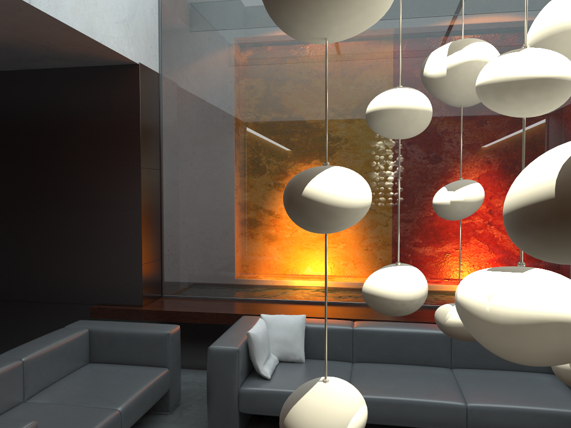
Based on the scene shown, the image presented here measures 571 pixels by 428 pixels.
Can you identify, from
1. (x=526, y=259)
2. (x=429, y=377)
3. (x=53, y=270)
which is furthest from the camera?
(x=53, y=270)

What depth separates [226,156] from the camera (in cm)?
521

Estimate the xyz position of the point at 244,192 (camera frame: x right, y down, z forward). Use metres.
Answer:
(-0.43, -0.23, 5.19)

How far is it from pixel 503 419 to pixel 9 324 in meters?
4.77

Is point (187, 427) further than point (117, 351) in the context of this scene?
No

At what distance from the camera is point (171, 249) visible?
17.6 ft

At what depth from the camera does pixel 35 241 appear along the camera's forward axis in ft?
16.8

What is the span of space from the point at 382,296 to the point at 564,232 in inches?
14.5

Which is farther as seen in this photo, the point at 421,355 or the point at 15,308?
the point at 15,308

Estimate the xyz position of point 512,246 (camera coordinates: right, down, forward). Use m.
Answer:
(2.18, 0.31, 4.74)

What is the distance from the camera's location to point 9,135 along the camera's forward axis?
5113 mm

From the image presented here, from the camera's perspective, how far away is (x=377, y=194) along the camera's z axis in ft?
16.2

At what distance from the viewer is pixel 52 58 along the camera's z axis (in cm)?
463

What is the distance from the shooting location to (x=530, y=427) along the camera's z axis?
3088mm

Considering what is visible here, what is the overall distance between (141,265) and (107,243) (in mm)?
418

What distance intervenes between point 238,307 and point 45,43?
2929 millimetres

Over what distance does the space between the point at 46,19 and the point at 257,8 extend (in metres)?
2.19

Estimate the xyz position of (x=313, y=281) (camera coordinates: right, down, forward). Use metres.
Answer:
(0.28, 0.70, 5.10)

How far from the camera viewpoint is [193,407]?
4.00 m

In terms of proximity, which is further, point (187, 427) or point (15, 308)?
point (15, 308)

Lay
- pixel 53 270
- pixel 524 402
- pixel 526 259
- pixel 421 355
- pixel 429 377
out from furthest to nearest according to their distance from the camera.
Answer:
pixel 53 270 → pixel 526 259 → pixel 421 355 → pixel 429 377 → pixel 524 402

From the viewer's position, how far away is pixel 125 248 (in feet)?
16.2

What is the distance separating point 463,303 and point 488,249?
470 cm
